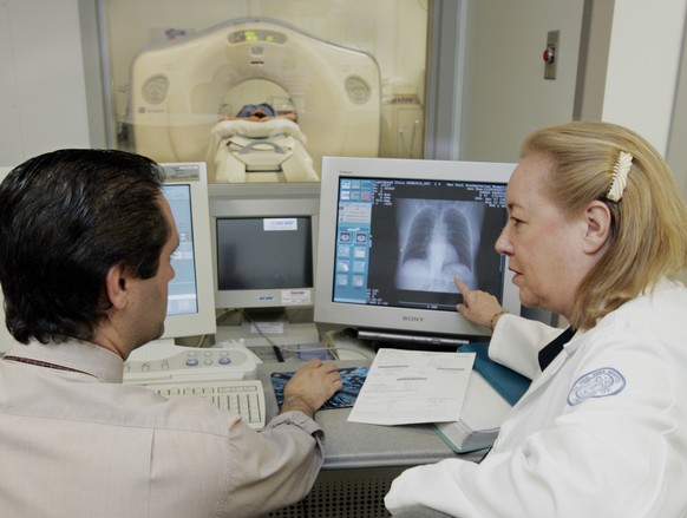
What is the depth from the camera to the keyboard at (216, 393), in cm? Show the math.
Opposite edges: (143, 385), (261, 382)
Physical size across the line of sight ≈ 25.4 cm
Apparent size = √((261 − 143)² + (385 − 382)²) = 118 px
Focal length ≈ 650 px
Distance from the camera = focal length × physical size ÷ apparent size = 650 × 25.4 ÷ 118 = 139.9 cm
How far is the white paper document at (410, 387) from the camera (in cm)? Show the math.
Opposite edges: (347, 420), (474, 355)
Physical size across the line of sight ≈ 31.1 cm
Apparent size = √((474 − 347)² + (420 − 355)²) = 143 px
Distance from the camera = focal length × physical size ÷ apparent size = 650 × 31.1 ÷ 143 = 141.4 cm
